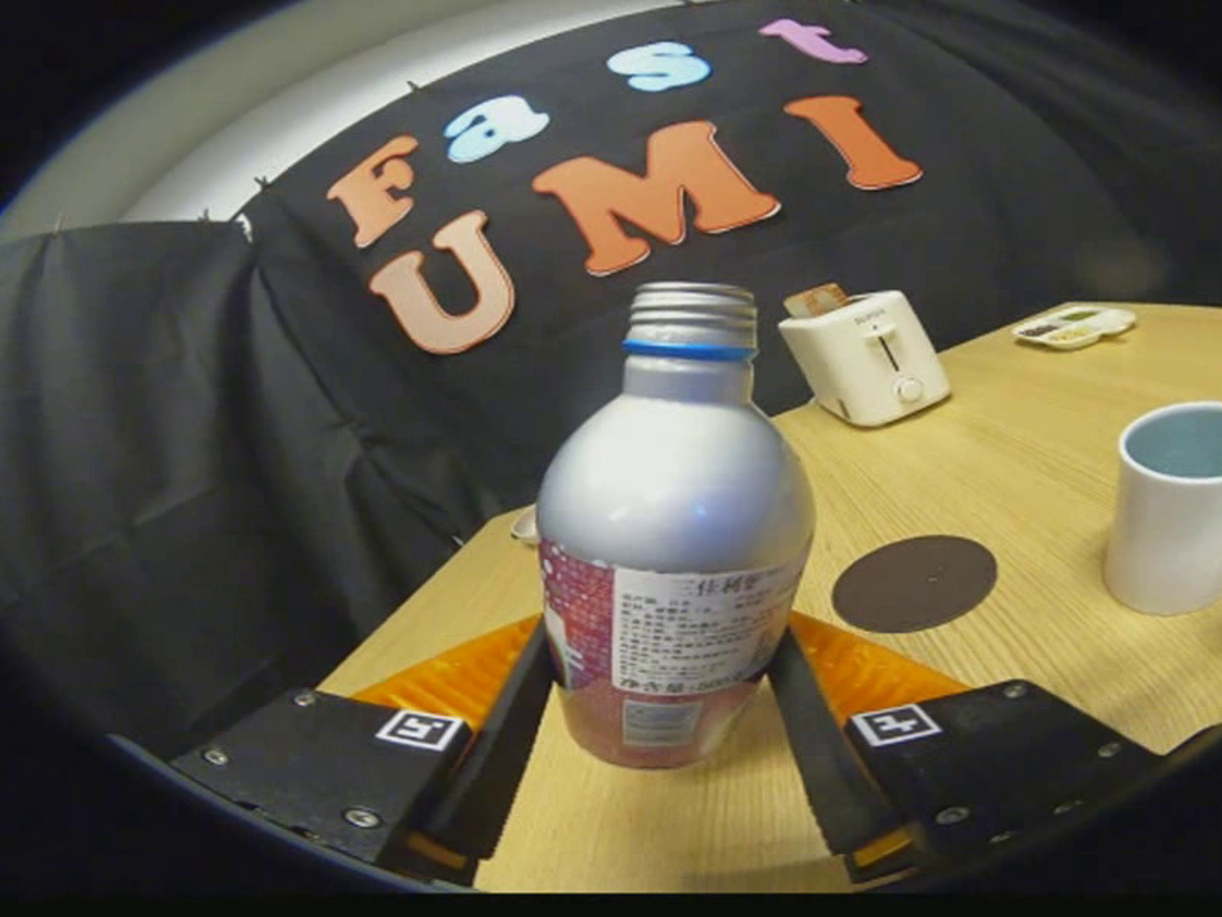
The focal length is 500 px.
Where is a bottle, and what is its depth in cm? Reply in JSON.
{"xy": [675, 506], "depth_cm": 9.7}
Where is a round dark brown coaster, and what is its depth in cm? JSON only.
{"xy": [914, 583], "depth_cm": 26.7}
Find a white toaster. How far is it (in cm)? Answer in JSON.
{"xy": [867, 358], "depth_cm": 51.3}
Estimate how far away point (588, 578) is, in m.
0.10
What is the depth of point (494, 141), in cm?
81.2
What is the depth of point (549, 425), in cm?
101.7
